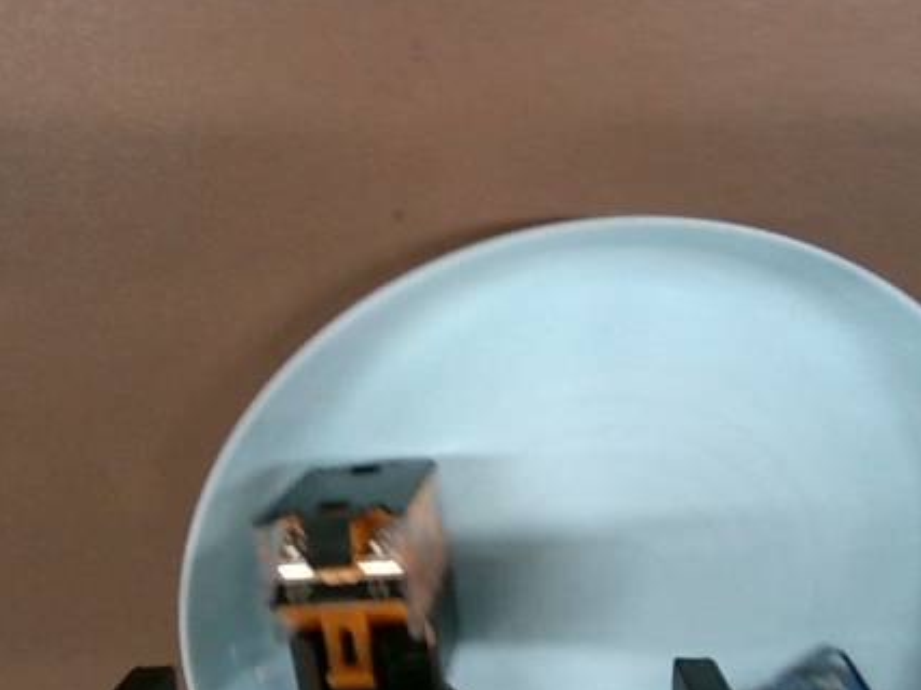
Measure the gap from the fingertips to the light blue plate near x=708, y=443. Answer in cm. 7.6 cm, roughly.
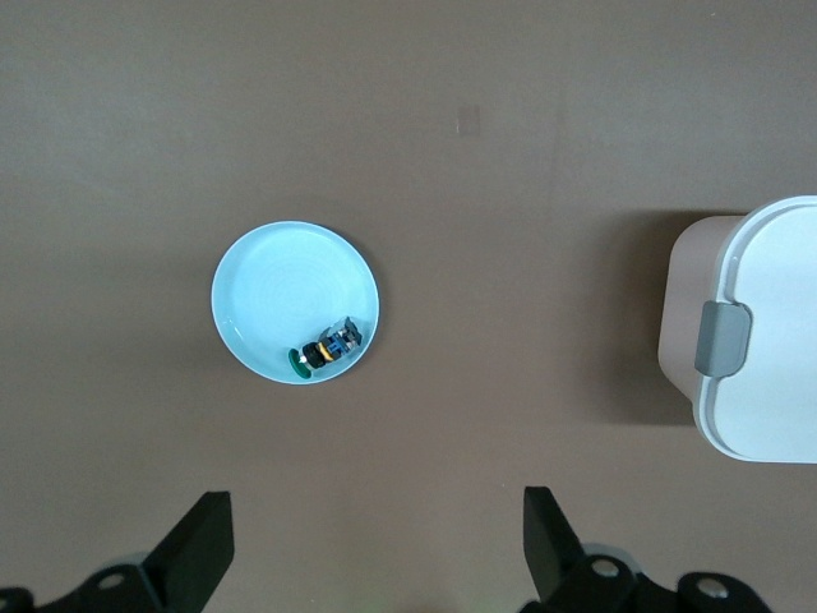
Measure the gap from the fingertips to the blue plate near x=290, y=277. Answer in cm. 42.1 cm, roughly.
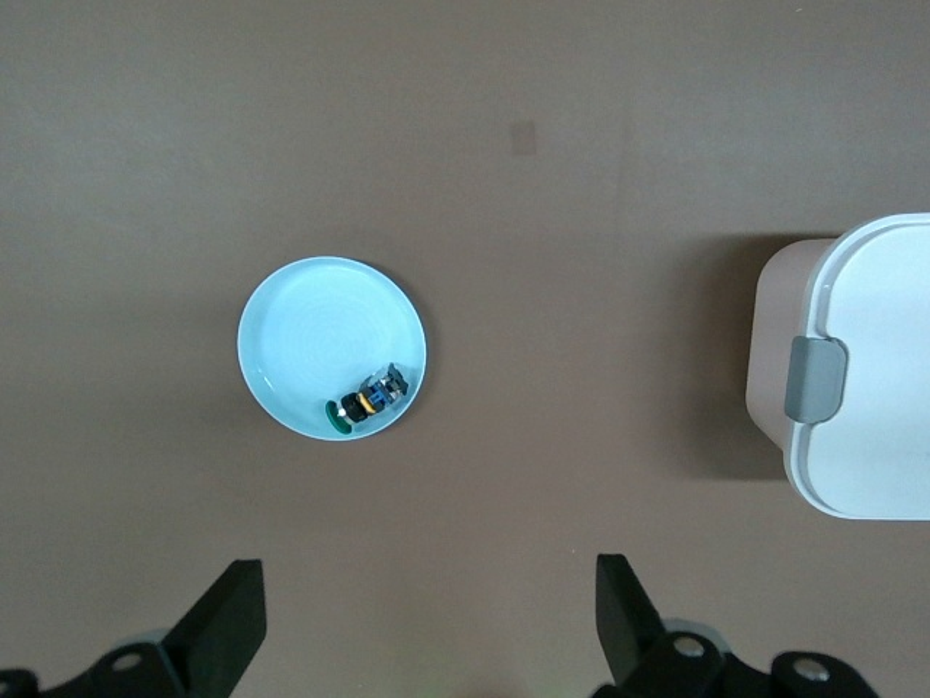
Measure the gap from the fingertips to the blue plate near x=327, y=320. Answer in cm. 42.6 cm, roughly.
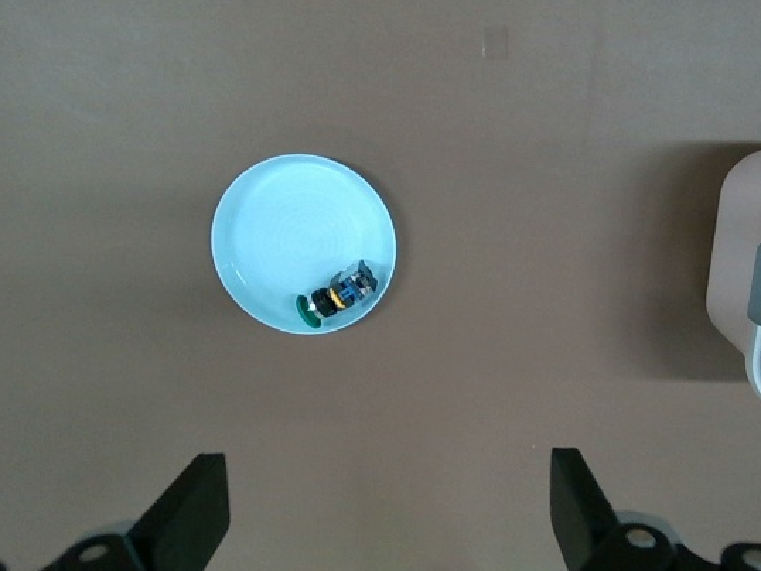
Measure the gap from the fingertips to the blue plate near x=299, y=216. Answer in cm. 42.0 cm, roughly.
